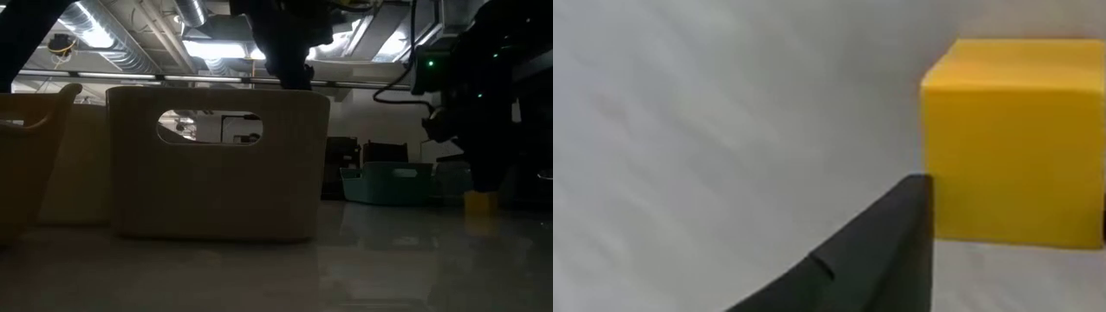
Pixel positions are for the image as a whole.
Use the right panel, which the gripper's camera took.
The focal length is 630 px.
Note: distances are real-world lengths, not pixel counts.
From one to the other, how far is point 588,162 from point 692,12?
0.05m

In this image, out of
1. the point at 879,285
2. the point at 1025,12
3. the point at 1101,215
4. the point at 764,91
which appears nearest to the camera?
the point at 879,285

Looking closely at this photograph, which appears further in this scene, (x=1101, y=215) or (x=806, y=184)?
(x=806, y=184)

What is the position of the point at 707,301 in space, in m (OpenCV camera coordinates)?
(-0.030, 0.037, 0.180)

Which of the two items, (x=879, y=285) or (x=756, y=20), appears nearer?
(x=879, y=285)

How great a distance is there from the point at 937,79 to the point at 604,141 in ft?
0.32

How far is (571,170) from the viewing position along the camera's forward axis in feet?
0.58

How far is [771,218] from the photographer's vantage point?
0.536 feet

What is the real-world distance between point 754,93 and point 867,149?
29mm

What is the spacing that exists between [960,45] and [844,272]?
0.223ft

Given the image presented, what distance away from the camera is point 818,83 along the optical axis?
0.14 m

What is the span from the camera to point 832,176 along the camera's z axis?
0.15 meters

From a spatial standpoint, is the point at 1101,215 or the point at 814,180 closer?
the point at 1101,215

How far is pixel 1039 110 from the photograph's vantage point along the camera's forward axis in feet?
0.32

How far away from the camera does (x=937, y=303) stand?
15.8 centimetres

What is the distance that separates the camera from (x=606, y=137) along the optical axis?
0.17m

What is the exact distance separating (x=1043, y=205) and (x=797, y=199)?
0.233 feet

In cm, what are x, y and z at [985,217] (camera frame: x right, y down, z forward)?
(2.6, 1.0, 10.6)

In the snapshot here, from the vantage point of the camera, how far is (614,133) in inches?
6.58

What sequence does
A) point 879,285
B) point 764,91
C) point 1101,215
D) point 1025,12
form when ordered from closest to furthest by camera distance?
point 879,285, point 1101,215, point 1025,12, point 764,91

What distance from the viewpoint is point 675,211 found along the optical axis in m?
0.17

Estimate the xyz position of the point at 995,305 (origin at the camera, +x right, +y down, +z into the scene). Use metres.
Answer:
(0.041, 0.036, 0.154)

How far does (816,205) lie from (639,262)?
0.05m
